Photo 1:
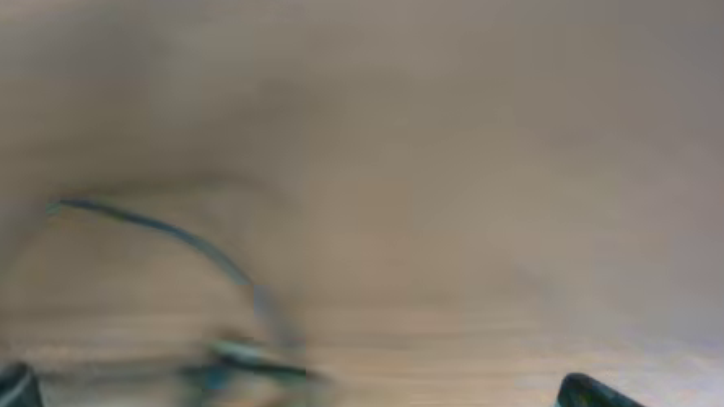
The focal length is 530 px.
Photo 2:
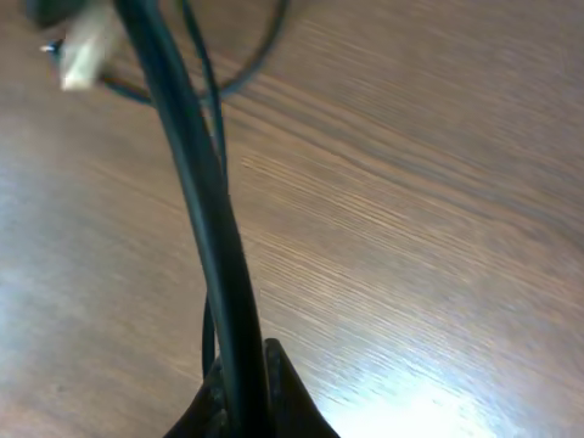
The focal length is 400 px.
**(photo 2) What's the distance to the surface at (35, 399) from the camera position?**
28.5 cm.

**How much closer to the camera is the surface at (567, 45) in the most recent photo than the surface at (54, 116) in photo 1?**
11.1 cm.

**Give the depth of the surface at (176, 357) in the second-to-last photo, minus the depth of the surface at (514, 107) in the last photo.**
5.1 cm.

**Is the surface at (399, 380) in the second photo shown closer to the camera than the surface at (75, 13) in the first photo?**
Yes.

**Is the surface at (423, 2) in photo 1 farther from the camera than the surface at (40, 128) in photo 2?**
Yes.

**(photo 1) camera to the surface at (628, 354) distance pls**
25.9 cm.

